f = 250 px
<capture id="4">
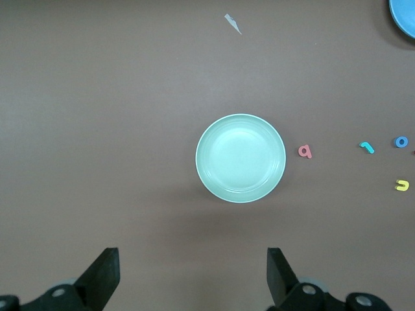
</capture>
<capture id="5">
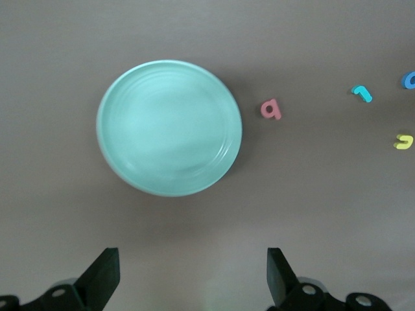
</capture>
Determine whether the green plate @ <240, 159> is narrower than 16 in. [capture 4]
yes
